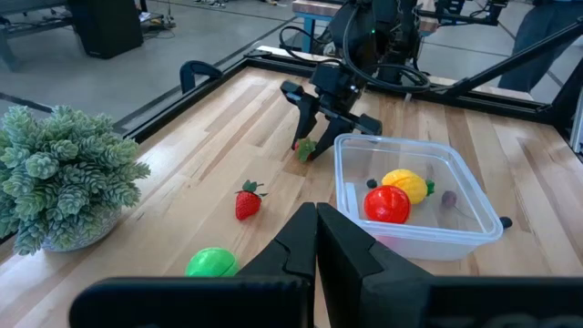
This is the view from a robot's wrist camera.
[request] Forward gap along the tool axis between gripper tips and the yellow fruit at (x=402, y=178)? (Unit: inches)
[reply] approximately 10 inches
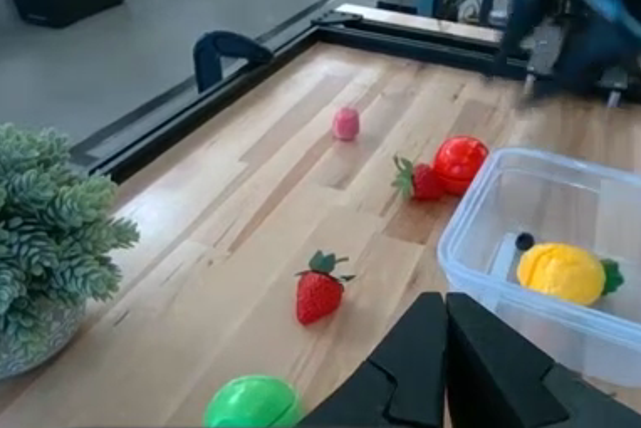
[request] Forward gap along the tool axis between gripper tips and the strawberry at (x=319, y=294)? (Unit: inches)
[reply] approximately 9 inches
